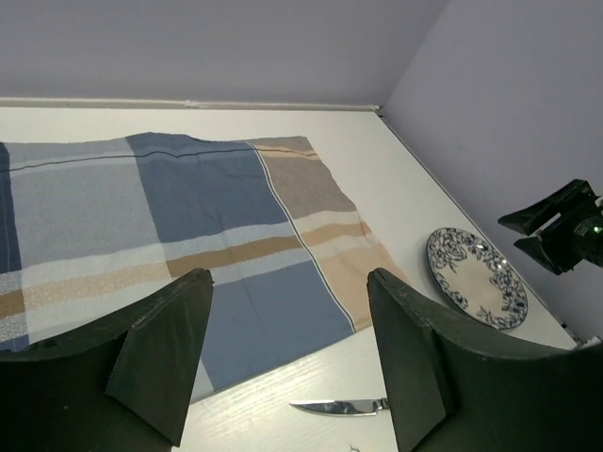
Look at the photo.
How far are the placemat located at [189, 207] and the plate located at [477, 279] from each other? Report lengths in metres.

0.526 m

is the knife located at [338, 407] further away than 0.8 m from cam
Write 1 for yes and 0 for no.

0

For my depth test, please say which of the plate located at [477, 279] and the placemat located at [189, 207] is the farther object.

The plate

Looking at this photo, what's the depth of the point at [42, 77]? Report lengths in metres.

0.569 m

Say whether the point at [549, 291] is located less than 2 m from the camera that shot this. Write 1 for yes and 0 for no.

1

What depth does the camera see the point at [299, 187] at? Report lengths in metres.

0.661 m

